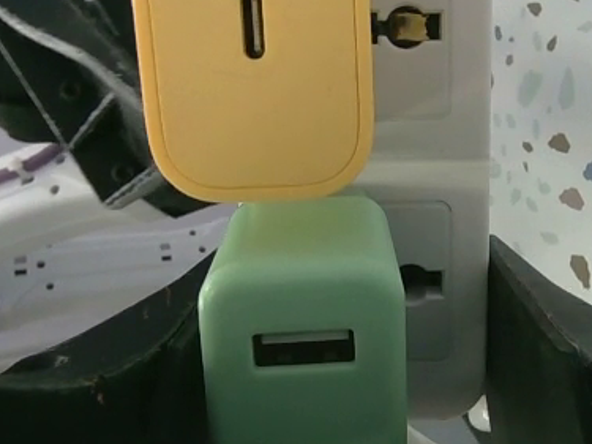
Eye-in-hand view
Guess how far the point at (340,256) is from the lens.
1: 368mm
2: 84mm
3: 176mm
2: 84mm
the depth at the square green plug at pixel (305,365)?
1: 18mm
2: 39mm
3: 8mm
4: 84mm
4: 84mm
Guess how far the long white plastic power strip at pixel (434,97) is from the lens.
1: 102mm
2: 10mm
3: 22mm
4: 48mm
1: 102mm
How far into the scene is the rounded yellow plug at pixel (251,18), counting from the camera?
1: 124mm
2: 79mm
2: 79mm
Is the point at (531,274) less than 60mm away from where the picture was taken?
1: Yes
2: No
2: No
